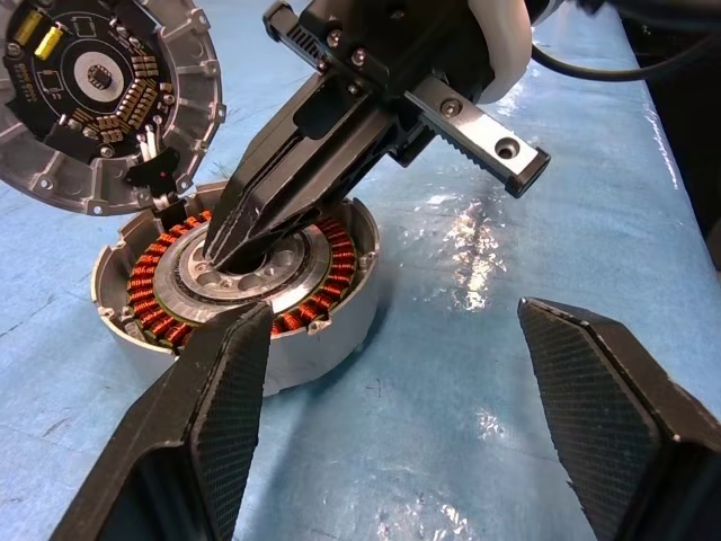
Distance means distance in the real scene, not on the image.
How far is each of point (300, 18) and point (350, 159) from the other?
0.043 meters

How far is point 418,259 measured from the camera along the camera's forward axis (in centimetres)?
19.3

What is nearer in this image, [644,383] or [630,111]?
[644,383]

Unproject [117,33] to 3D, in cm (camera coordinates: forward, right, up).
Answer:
(13.1, -7.4, 7.4)

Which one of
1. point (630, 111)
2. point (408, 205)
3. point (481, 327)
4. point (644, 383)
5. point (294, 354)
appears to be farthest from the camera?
point (630, 111)

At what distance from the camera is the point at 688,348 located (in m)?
0.151

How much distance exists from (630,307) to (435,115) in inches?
4.35

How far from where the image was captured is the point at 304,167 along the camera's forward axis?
5.01 inches

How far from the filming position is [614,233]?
0.658 feet

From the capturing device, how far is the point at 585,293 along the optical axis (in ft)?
0.570

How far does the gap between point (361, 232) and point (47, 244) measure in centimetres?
16.6

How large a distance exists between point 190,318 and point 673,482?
0.116 m

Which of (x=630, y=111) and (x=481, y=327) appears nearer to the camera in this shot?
(x=481, y=327)

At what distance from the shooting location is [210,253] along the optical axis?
5.52 inches

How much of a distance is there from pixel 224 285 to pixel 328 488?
67 mm

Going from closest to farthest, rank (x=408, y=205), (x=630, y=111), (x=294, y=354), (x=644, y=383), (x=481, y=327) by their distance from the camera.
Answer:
(x=644, y=383)
(x=294, y=354)
(x=481, y=327)
(x=408, y=205)
(x=630, y=111)

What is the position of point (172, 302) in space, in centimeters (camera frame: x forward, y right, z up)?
(13.3, -5.7, -0.8)

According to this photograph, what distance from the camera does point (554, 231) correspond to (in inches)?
8.02

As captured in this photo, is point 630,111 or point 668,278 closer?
point 668,278

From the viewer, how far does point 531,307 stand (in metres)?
0.104

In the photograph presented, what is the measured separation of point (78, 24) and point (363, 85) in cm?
8.3

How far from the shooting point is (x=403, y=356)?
0.156 meters

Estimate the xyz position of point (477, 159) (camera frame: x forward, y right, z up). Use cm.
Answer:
(11.7, 3.0, 3.1)
